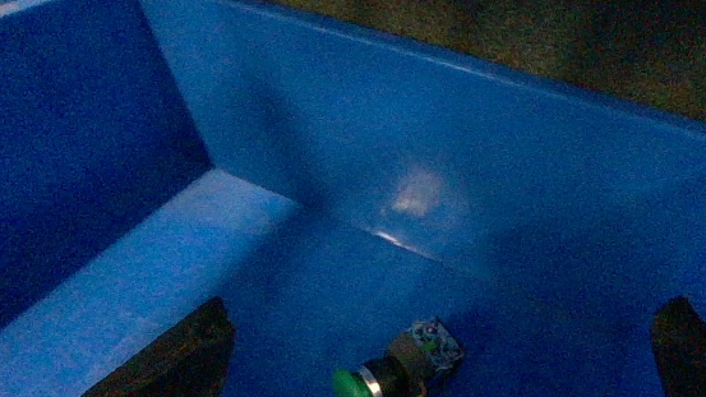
How far does the arm still need to advance before the fingertips are even with the green button near 395,373? Give it in metres. Answer: 0.132 m
How much should the hand move up or down, in its own frame, to line up with the green button near 395,373? Give it in metres. Answer: down: 0.170 m
Would lining up on the green button near 395,373 mean heading right? Return a boolean. Answer: false
